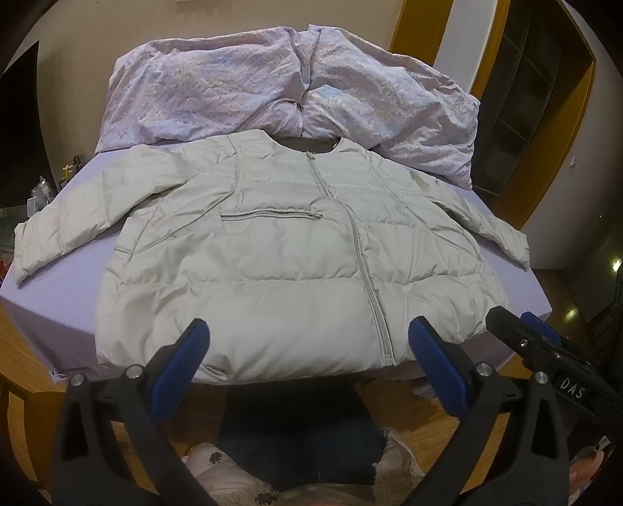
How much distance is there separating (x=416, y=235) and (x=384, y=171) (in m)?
0.242

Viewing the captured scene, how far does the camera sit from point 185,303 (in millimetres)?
199

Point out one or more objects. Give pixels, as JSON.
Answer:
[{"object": "bed", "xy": [66, 288]}]

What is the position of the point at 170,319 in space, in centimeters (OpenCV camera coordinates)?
(-12.6, 5.9, 18.5)

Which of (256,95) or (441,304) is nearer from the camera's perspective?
(441,304)

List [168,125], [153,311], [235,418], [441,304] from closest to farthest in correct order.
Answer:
1. [153,311]
2. [441,304]
3. [235,418]
4. [168,125]

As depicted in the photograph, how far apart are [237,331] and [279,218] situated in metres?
0.153

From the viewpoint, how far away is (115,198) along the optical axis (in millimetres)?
272

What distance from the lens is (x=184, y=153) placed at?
399 mm

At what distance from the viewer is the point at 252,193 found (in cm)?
31.3

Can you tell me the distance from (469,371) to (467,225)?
48.6cm

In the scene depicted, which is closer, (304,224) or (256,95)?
(304,224)

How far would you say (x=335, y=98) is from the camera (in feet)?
1.719

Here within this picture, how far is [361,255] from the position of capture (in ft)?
0.932

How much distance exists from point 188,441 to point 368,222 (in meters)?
0.816

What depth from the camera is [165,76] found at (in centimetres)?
39.5

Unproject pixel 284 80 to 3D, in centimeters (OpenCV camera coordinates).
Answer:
(-6.6, -44.1, 48.7)

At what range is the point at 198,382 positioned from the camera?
16.0 centimetres
